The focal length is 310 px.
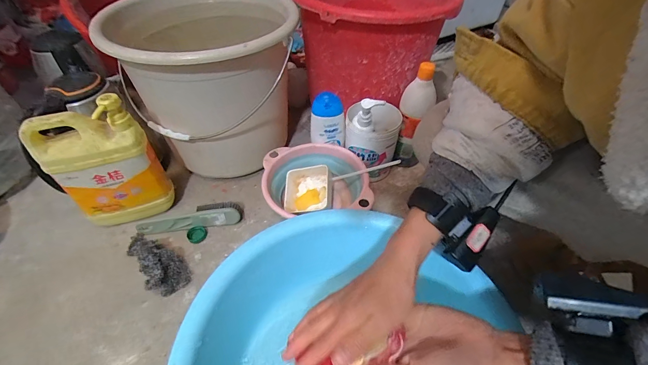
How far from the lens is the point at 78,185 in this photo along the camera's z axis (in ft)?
1.640

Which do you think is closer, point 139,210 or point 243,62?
point 243,62

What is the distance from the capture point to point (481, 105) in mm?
296

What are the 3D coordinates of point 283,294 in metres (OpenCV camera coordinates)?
(-0.059, 0.163, 0.450)

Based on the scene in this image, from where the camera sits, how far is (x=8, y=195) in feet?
2.144

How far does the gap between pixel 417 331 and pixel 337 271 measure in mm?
203

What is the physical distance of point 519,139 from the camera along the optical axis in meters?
0.283

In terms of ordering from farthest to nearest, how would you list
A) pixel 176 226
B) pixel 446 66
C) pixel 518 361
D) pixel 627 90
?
pixel 446 66, pixel 176 226, pixel 518 361, pixel 627 90

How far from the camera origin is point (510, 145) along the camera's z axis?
0.942 ft

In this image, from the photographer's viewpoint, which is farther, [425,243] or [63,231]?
[63,231]

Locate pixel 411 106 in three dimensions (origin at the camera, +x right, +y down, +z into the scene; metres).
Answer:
(0.166, -0.145, 0.588)

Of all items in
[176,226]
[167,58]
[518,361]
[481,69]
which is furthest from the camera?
[176,226]

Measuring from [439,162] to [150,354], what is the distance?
1.535 feet

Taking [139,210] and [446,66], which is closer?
[139,210]

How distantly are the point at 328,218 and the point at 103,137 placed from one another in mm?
368

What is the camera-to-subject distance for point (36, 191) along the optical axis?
26.02 inches

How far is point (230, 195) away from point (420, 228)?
17.29 inches

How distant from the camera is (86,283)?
51.4 centimetres

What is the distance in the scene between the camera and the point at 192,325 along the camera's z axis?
343 mm

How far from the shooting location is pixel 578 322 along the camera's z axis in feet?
0.772

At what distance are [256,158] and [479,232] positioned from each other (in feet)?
1.501

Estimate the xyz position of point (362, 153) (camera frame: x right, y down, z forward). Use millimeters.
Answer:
(75, -57, 602)

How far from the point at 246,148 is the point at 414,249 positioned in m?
0.414
